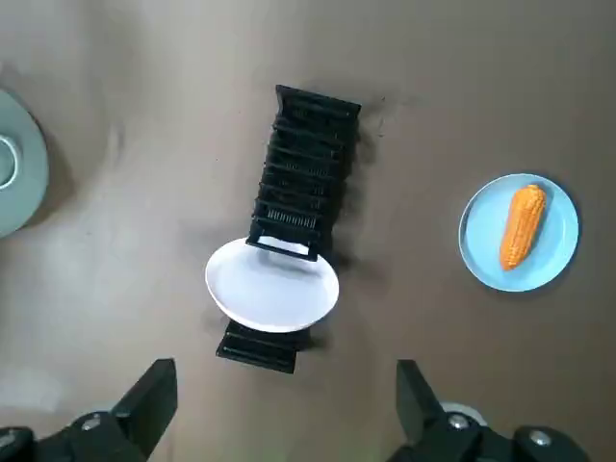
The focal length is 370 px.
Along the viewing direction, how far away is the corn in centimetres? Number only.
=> 55.1
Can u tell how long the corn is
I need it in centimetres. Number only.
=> 13.2
